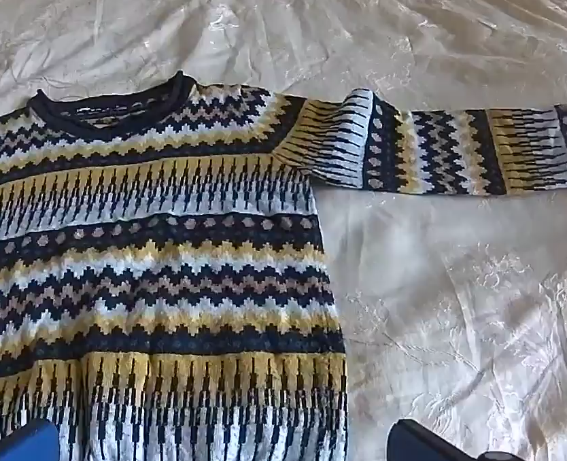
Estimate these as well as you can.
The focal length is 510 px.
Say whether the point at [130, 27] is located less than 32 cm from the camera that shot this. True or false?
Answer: false
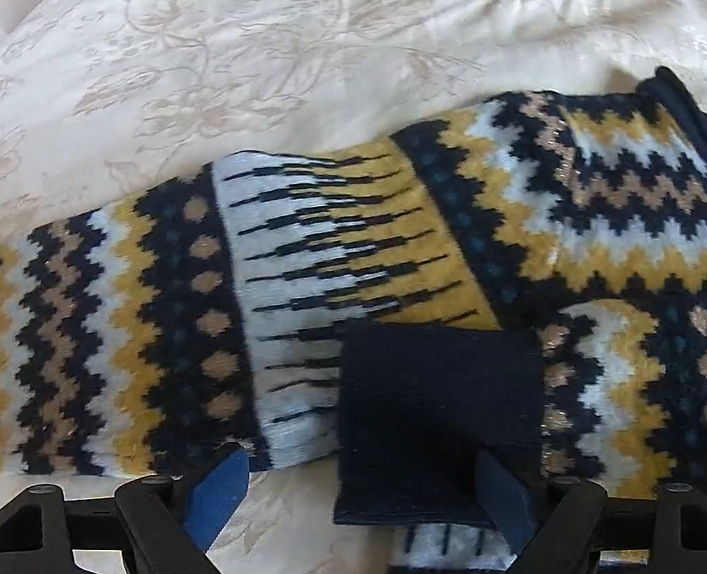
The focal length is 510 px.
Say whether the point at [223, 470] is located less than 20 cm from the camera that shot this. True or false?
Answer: true
